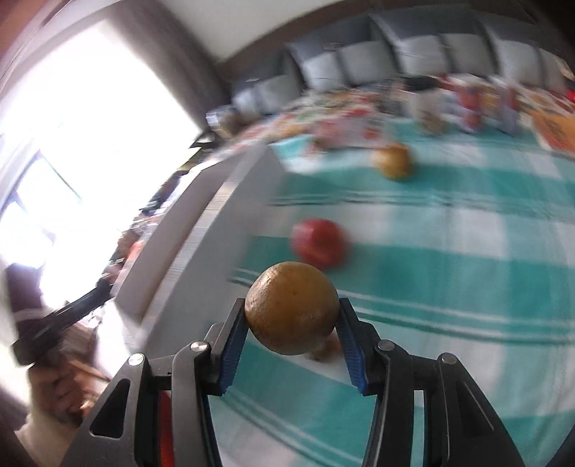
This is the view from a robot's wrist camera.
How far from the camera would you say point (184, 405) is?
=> 2 in
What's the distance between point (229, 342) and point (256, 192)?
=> 15 in
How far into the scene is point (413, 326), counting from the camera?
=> 8 in
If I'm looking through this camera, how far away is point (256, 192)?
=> 17 in
